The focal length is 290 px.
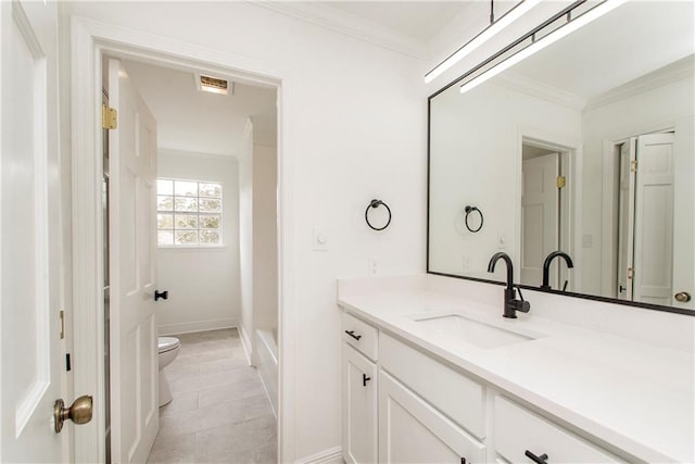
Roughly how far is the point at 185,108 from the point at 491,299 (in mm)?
2955

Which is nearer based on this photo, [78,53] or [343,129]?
[78,53]

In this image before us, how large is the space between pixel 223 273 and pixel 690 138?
4447 millimetres

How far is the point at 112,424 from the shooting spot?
4.33ft

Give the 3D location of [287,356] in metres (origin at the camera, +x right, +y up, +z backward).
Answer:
(-0.32, -0.66, -1.54)

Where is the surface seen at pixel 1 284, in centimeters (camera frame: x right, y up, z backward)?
(-42, -6, -35)

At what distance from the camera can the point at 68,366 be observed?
1.05 m

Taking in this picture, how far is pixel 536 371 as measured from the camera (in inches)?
30.1

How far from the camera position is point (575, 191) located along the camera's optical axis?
1181 mm

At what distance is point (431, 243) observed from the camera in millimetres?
1895

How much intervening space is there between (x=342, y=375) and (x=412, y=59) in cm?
195

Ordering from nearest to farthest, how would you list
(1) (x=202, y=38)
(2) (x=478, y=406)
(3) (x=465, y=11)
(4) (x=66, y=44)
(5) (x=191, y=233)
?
1. (2) (x=478, y=406)
2. (4) (x=66, y=44)
3. (1) (x=202, y=38)
4. (3) (x=465, y=11)
5. (5) (x=191, y=233)

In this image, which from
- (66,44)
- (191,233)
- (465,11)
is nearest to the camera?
(66,44)

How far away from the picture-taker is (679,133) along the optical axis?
901 mm

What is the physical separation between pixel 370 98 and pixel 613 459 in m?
1.75

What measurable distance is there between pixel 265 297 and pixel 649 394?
3.08 m

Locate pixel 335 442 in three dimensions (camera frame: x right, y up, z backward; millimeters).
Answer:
(-69, -1170, -1636)

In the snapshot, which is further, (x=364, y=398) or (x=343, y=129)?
(x=343, y=129)

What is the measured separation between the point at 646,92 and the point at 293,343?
1756mm

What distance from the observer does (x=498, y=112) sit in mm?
1516

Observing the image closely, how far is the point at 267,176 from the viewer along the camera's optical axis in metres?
3.21

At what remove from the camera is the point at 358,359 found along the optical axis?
1.44 metres

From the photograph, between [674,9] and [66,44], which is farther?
[66,44]
